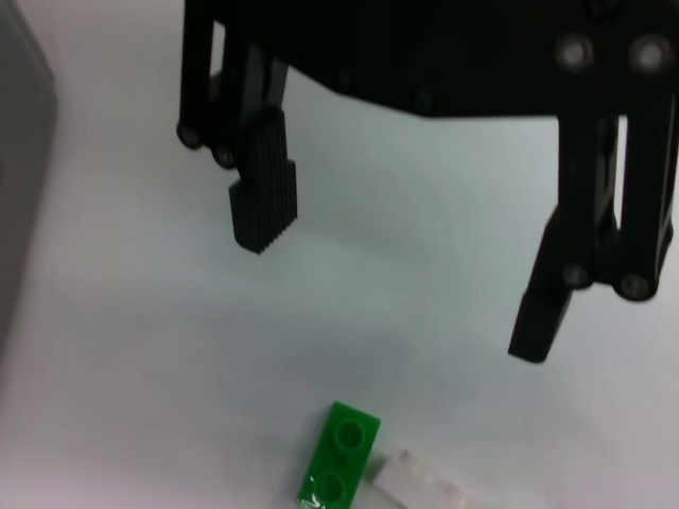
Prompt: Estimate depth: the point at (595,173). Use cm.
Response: about 11.0 centimetres

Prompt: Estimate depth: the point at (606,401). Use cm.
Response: about 20.3 centimetres

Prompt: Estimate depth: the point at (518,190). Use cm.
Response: about 22.0 centimetres

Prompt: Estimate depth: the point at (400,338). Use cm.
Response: about 20.6 centimetres

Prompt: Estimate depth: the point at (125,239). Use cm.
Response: about 21.2 centimetres

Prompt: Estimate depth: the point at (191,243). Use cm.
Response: about 21.2 centimetres

